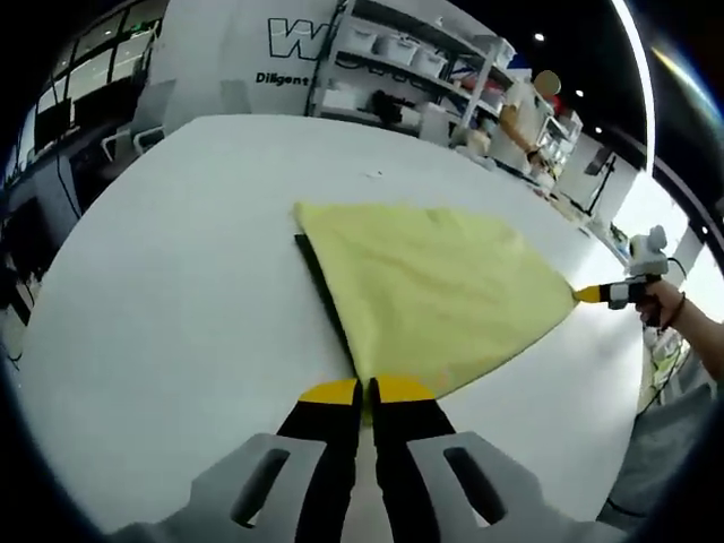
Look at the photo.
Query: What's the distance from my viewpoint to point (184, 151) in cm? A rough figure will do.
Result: 32 cm.
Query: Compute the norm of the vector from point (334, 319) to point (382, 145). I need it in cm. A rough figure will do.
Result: 60 cm.
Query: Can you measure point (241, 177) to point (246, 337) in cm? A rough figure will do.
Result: 25 cm.
